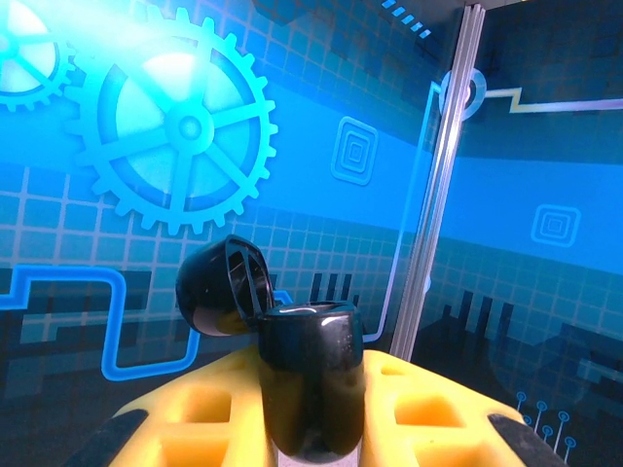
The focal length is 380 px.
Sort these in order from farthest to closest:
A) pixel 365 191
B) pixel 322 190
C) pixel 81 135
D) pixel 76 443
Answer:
pixel 365 191, pixel 322 190, pixel 76 443, pixel 81 135

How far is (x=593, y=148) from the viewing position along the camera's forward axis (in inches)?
27.31

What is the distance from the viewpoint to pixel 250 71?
552 millimetres

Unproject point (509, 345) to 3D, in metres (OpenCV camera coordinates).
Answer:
(0.405, 0.231, 0.769)

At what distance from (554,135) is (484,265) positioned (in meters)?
0.293

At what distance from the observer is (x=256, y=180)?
594 millimetres

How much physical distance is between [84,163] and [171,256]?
6.26 inches

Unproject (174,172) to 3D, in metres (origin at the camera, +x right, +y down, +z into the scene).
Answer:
(-0.183, -0.081, 0.506)

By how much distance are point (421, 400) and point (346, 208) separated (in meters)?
0.674

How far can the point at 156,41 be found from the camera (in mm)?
460

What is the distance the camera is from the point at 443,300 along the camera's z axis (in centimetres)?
87.9

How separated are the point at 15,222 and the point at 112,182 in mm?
106

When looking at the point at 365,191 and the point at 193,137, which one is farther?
the point at 365,191

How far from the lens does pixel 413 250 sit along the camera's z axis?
2.991 feet

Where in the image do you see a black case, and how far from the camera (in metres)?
(311, 379), 0.064 metres

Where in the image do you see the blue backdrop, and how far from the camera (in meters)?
(146, 126), 0.471 meters

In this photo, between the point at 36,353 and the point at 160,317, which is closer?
the point at 36,353

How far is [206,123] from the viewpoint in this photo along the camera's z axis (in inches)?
20.56

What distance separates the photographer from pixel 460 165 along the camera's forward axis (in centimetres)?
87.3
